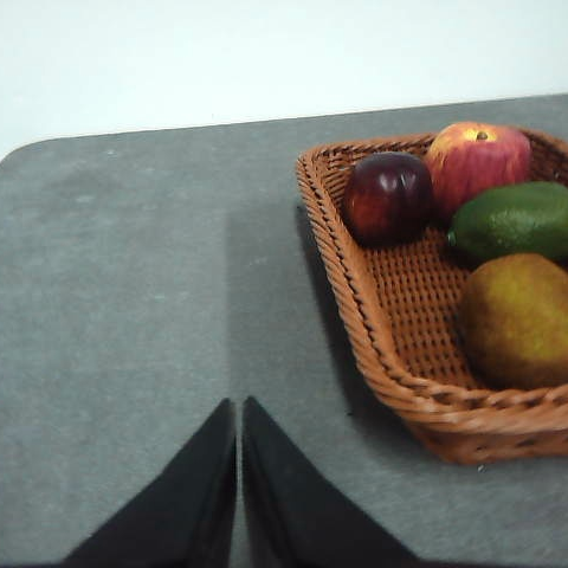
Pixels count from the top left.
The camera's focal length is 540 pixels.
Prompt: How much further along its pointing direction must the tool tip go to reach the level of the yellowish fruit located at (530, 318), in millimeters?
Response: 119 mm.

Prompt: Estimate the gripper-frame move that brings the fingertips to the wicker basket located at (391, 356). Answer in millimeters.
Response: Right: 60 mm; down: 32 mm; forward: 88 mm.

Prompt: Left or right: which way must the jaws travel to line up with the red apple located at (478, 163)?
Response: Right.

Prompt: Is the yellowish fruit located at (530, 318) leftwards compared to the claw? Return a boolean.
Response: False

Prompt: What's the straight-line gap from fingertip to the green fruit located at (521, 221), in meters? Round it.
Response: 0.26 m.

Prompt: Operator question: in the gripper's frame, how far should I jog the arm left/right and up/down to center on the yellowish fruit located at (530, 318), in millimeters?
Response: Right: 131 mm; down: 29 mm.

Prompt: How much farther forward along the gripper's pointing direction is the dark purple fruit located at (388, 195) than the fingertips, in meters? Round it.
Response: 0.25 m.

